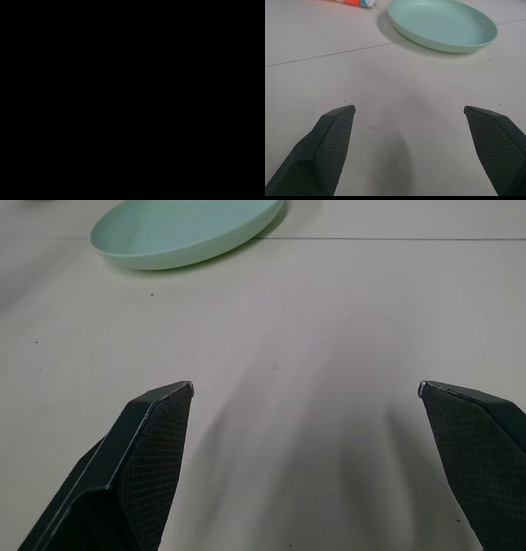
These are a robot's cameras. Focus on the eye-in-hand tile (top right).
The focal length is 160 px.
Please tell me the depth of the plate at (444, 24) as seen from the camera. 30.1 centimeters
I'd like the distance from the camera to the surface at (417, 138). 14.3 centimeters
What's the depth of the surface at (402, 81) in this frame? 19.2 centimeters
